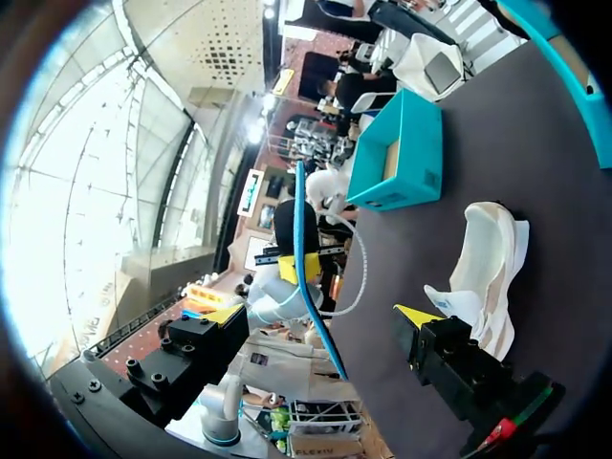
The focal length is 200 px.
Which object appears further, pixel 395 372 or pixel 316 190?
pixel 316 190

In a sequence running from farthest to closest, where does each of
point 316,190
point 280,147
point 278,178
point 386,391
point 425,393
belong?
point 278,178 → point 280,147 → point 316,190 → point 386,391 → point 425,393

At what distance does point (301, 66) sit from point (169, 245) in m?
6.88

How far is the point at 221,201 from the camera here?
272.19 inches

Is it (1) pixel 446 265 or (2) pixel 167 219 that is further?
(2) pixel 167 219

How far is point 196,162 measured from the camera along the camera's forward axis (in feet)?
17.17

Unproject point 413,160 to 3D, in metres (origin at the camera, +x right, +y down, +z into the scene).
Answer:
(0.216, -0.173, 0.407)

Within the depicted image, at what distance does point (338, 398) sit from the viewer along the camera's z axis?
94.5 cm

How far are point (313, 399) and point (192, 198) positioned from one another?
658.2 cm

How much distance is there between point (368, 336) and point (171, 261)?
637.4cm

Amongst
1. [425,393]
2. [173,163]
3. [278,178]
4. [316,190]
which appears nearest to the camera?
[425,393]

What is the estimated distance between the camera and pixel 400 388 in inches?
14.17

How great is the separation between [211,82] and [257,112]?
6.581ft

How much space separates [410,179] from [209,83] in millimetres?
6767

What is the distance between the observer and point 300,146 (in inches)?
189.87

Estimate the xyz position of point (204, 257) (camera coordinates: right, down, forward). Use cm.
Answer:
(-426.1, 82.2, 650.8)

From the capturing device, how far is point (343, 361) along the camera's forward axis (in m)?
0.71

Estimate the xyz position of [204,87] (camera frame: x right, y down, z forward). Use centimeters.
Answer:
(-355.9, -454.1, 415.1)

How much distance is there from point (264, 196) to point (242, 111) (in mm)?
3267

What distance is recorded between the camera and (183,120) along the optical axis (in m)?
4.25

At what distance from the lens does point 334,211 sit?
2.48 meters

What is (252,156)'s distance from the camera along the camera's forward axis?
6880 mm

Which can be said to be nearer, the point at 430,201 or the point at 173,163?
the point at 430,201
